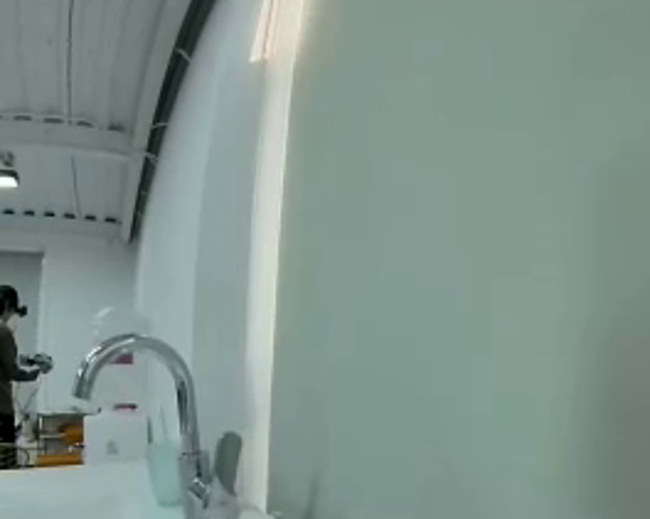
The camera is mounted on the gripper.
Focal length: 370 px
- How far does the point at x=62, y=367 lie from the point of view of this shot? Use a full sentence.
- The estimated depth of the point at x=62, y=367 from the camera is 370.2 cm.
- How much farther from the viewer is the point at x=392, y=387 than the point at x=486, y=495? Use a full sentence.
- Measured from the camera, the point at x=392, y=387 sits behind the point at x=486, y=495 by 16.1 cm.
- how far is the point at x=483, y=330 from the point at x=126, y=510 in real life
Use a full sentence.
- The point at x=126, y=510 and the point at x=483, y=330 are 59.4 cm apart.
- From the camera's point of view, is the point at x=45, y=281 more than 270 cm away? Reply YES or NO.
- YES
